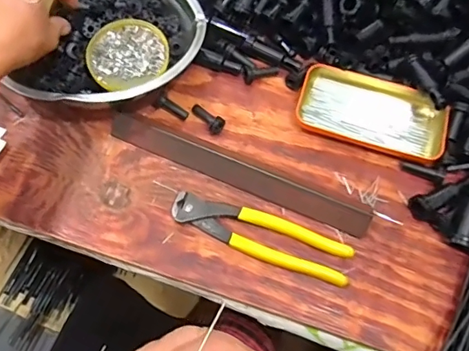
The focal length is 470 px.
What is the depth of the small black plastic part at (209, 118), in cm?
49.1
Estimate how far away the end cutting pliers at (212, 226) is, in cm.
43.3
